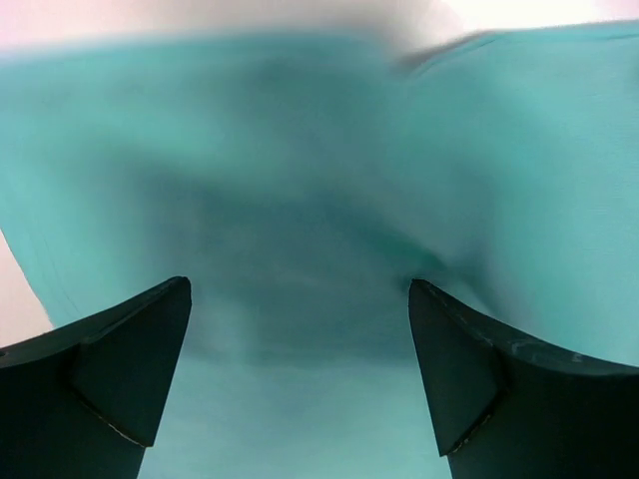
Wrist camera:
Only counting the approach direction, the teal cloth @ 292,172 is forward of the fingertip plane by 23 mm.
